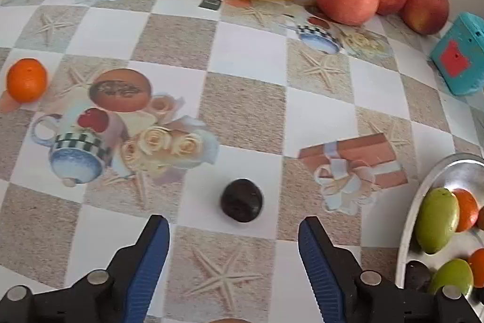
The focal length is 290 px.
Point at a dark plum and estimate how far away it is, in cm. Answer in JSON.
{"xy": [241, 199], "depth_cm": 17.3}
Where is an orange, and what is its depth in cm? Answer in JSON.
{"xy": [26, 80], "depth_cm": 18.1}
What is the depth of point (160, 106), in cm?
21.4
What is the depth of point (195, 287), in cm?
16.4
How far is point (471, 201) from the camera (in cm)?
18.3
